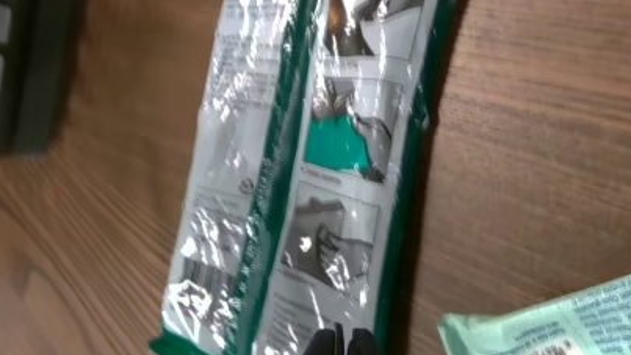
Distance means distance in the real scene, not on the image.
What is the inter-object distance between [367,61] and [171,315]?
17.2cm

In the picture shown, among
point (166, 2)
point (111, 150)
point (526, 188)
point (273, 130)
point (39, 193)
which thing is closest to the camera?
point (526, 188)

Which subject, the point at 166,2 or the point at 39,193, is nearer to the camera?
the point at 166,2

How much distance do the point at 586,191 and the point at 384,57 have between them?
8.8 centimetres

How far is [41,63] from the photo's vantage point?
421mm

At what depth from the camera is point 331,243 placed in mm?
213

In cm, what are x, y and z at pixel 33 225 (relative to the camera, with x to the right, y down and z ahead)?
(-25.1, 4.3, 46.7)

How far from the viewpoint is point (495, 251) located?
0.580 feet

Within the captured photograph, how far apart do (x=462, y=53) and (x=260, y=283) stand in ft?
0.448

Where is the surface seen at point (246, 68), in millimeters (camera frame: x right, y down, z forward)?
(-34, -55, 254)

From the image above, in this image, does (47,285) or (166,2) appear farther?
(47,285)

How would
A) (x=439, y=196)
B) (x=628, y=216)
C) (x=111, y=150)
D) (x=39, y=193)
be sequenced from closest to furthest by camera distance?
(x=628, y=216), (x=439, y=196), (x=111, y=150), (x=39, y=193)

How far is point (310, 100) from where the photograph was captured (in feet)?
0.741

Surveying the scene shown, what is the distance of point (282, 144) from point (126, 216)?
0.168 metres

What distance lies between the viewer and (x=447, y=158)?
19.1 cm

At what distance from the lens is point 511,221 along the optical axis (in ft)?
0.568

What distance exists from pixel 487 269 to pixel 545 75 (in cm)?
7.0

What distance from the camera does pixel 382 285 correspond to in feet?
0.645

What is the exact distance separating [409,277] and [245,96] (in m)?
0.120

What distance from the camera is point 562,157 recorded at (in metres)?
0.162

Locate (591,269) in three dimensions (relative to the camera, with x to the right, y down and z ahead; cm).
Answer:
(8.7, 2.9, 15.5)

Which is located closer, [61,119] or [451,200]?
[451,200]

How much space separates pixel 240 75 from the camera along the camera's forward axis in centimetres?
25.7
